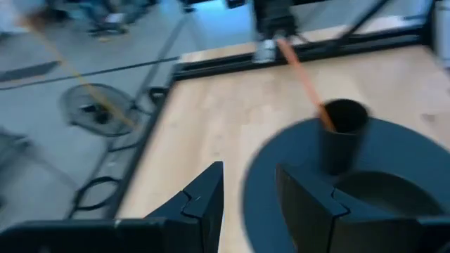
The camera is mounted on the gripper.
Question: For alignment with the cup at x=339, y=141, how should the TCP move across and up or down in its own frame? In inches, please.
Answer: right by 6.1 in, down by 3.0 in

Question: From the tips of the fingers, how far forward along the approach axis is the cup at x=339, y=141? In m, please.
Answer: 0.209 m

